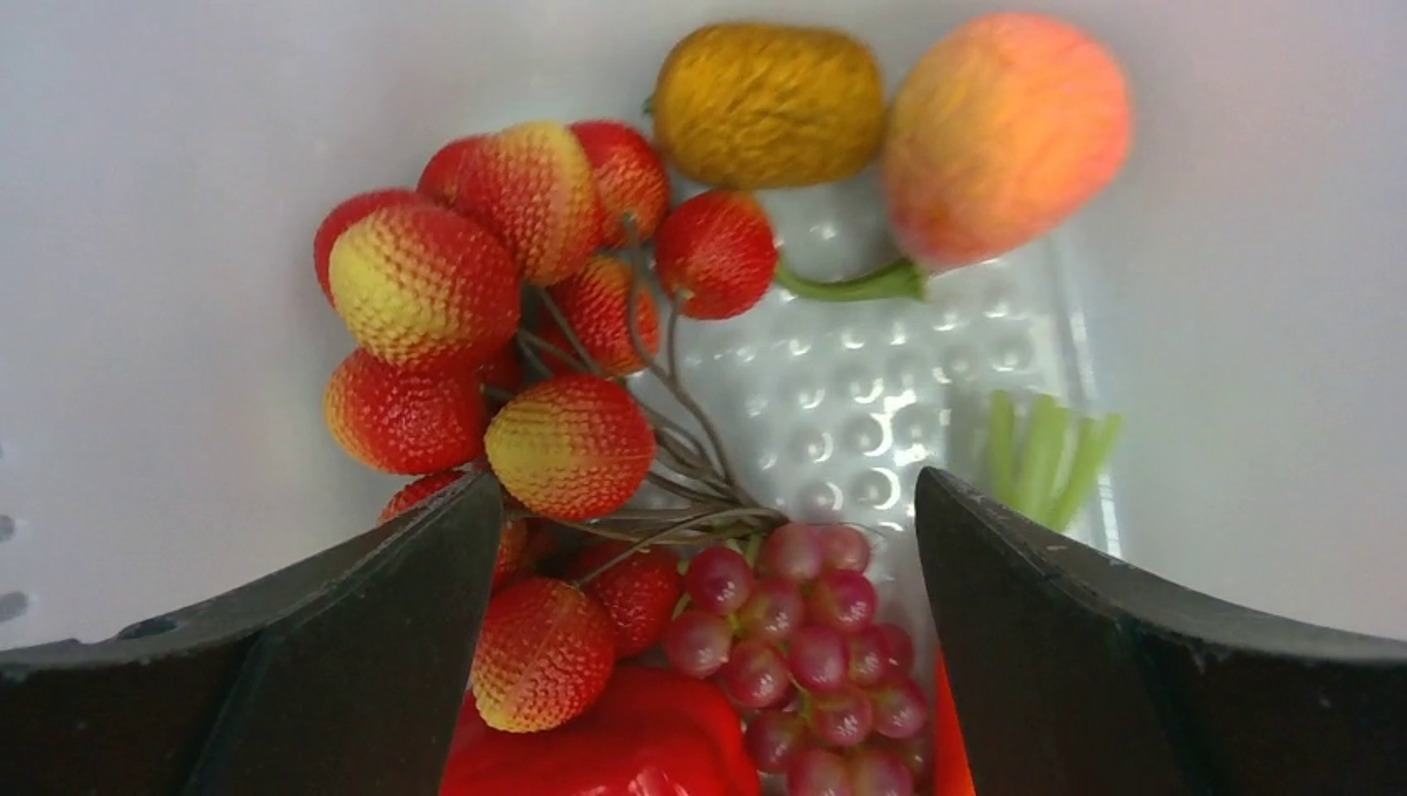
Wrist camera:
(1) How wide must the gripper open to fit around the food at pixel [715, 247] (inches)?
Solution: 1.4
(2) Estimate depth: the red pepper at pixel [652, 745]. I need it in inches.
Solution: 6.8
